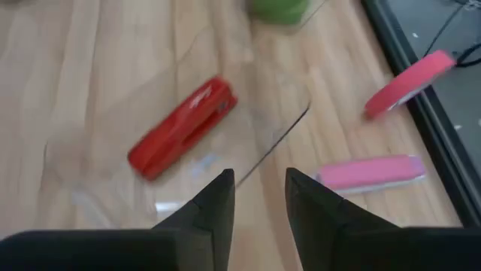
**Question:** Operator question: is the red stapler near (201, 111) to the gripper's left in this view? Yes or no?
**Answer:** Yes.

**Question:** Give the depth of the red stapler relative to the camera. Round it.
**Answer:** 12 in.

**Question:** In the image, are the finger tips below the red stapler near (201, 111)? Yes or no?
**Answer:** Yes.

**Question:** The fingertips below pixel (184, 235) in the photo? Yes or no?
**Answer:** No.

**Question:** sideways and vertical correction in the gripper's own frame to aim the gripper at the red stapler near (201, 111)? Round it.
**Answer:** Left by 2 in, then down by 1 in.

